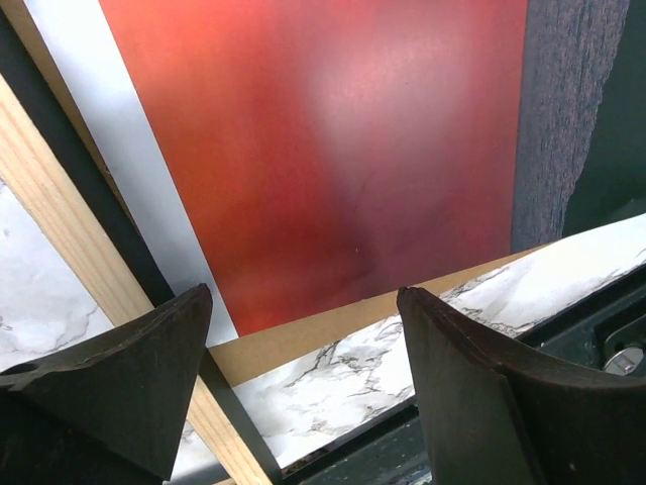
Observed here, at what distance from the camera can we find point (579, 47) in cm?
14.8

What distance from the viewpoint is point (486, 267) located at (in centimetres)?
19.4

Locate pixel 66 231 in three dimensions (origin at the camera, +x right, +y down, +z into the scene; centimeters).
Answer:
(-8.2, -0.5, 12.3)

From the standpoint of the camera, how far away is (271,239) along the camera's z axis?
15.5 centimetres

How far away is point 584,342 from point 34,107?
30.2 centimetres

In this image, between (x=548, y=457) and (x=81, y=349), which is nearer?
(x=548, y=457)

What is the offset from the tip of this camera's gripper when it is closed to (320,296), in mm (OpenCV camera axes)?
(4, 3, 26)

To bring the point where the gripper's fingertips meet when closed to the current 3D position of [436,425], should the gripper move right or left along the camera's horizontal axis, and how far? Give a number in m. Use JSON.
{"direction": "right", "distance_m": 0.037}

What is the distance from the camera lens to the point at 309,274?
0.168 m

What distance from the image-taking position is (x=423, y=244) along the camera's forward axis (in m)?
0.175

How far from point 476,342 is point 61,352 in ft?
0.306

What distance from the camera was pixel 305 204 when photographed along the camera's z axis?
0.492 feet

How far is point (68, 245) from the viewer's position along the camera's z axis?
4.94 inches

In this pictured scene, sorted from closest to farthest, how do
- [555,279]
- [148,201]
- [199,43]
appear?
[199,43] → [148,201] → [555,279]

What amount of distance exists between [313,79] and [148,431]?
0.365ft

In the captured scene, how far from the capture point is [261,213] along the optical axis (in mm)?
148

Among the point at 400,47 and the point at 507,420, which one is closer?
the point at 507,420

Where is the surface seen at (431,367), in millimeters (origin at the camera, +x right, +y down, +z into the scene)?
(30, 34, 112)

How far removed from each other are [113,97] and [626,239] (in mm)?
248

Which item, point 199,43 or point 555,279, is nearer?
point 199,43

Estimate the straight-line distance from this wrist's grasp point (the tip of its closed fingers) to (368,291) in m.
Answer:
0.041

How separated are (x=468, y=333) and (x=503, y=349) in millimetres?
10

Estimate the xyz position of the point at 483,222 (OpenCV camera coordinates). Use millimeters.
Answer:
(71, -11, 178)

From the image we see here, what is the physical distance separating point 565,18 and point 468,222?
0.271 ft

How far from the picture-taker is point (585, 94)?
0.517 ft

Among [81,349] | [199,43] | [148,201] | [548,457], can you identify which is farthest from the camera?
[148,201]

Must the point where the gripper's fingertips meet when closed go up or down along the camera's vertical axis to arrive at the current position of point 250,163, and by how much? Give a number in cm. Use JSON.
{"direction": "up", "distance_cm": 4.8}
